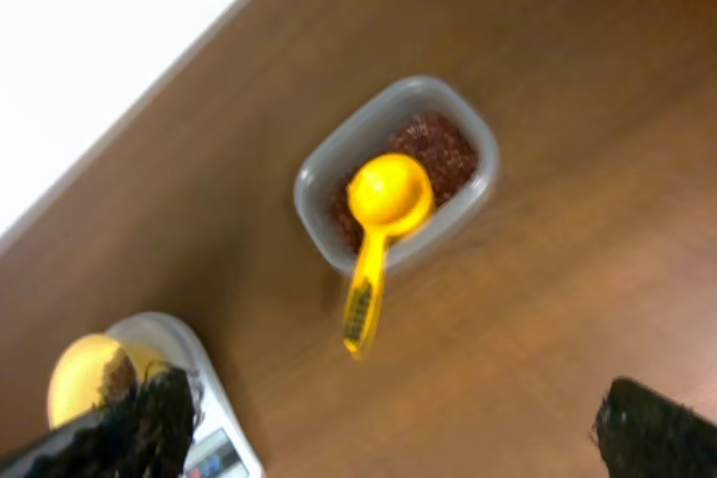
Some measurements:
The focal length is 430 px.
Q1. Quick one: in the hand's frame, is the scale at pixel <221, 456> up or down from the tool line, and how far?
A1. down: 11.6 inches

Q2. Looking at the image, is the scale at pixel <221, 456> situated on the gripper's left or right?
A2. left

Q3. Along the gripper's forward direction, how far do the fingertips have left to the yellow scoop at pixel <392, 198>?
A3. around 10.3 inches

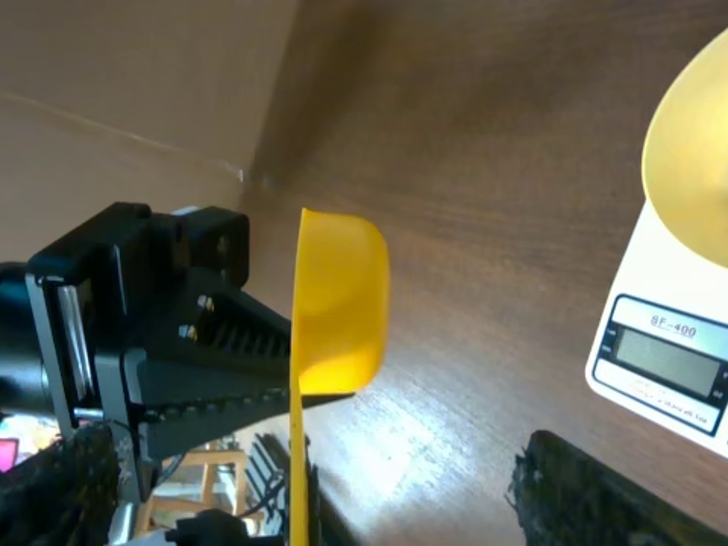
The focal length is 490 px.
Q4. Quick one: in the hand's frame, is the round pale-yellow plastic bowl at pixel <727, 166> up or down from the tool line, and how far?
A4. up: 0.8 inches

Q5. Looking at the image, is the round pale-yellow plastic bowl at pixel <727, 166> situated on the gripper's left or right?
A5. right

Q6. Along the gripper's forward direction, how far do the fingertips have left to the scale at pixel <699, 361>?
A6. around 5.5 inches

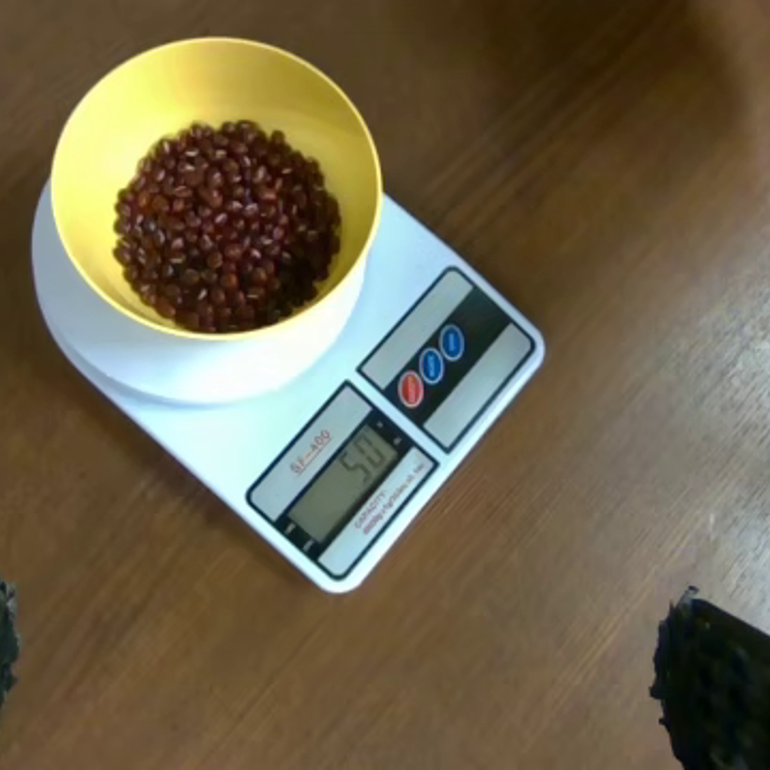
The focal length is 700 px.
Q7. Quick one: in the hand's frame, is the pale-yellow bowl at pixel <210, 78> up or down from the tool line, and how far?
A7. up: 2.4 inches

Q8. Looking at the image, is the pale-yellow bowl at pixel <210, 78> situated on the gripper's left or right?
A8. left

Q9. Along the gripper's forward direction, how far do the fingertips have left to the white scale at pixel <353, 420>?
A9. around 7.8 inches

